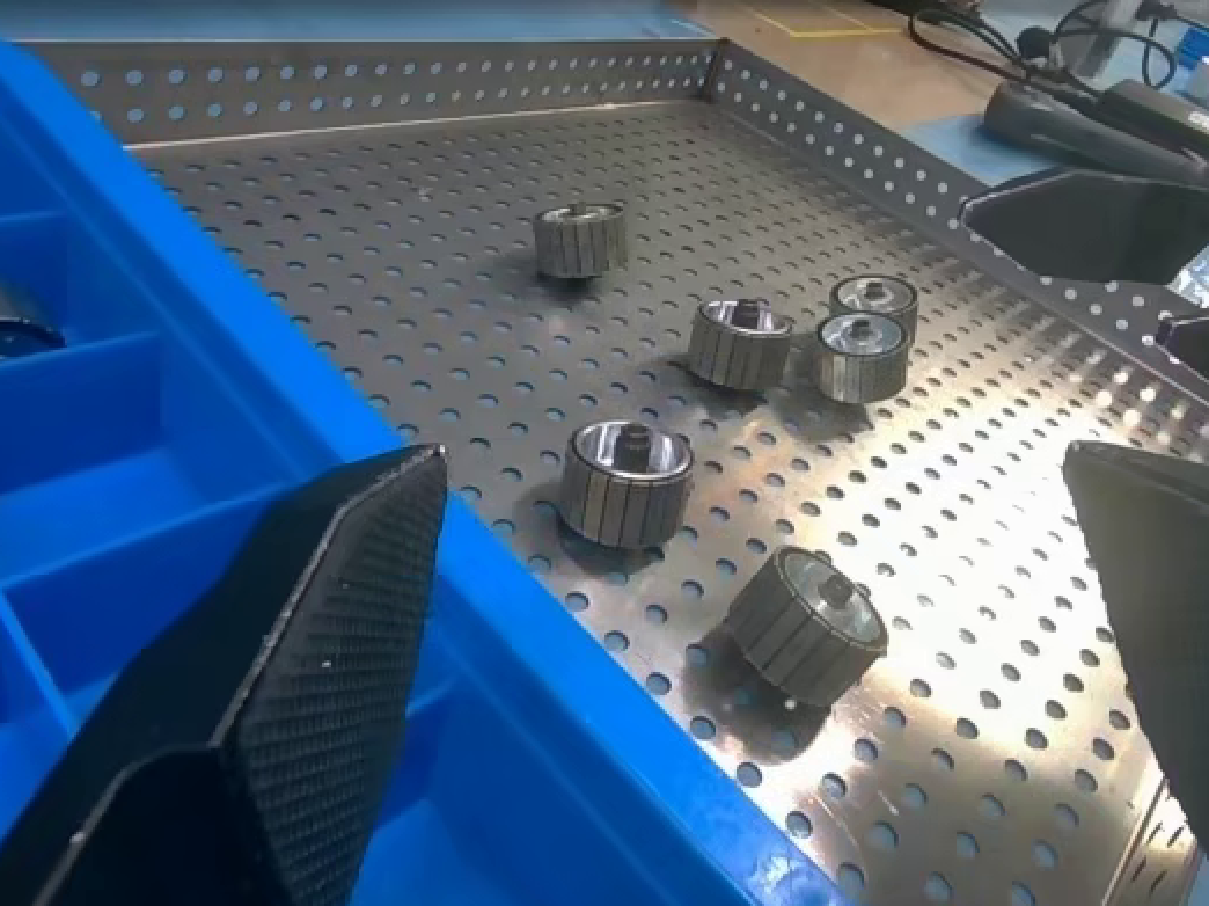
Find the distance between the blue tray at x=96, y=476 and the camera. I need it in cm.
20.5 centimetres

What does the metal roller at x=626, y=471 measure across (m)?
0.033 metres

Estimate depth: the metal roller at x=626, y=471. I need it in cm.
24.2 centimetres

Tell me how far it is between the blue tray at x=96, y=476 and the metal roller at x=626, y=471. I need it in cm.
12.5 centimetres

